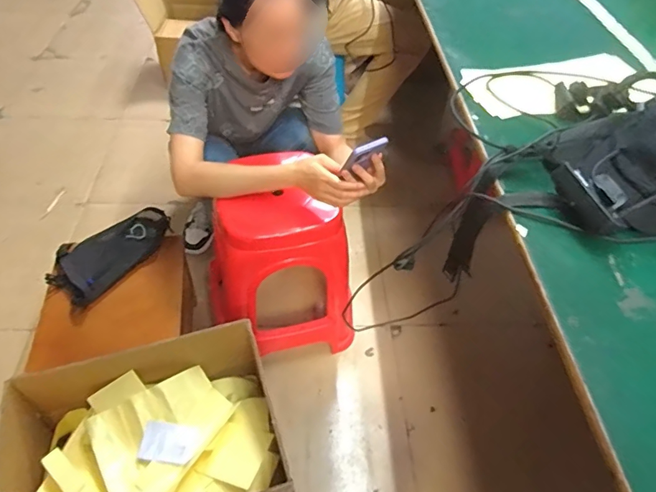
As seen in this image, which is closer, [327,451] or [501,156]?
[501,156]

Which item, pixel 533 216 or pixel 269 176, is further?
pixel 269 176

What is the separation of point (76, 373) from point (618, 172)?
0.977 metres

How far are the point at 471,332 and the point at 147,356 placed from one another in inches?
36.38

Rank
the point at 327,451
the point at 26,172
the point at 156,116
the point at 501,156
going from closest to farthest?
the point at 501,156 < the point at 327,451 < the point at 26,172 < the point at 156,116

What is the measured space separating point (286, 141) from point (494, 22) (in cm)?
60.6

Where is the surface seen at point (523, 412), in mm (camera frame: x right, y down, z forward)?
(516, 439, 1229)

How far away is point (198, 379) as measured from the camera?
990 millimetres

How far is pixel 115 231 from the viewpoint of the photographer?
46.78 inches

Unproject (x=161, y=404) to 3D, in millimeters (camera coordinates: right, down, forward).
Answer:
(-338, 322, 947)

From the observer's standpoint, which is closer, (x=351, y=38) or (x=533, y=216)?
(x=533, y=216)

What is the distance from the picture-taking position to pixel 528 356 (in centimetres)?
129.4

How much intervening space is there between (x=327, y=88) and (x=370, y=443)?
0.912 m

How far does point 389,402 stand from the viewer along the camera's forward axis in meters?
1.245

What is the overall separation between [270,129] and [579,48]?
81.7 centimetres

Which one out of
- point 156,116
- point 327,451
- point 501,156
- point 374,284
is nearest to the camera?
point 501,156

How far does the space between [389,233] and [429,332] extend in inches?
16.03

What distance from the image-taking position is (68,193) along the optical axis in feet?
5.465

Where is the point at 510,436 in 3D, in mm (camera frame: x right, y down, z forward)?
(472, 495, 1209)

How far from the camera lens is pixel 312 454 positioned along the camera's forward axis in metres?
1.158

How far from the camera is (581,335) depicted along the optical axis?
0.508 m

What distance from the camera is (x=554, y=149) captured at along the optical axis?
2.193 feet

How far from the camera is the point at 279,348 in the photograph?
48.00 inches
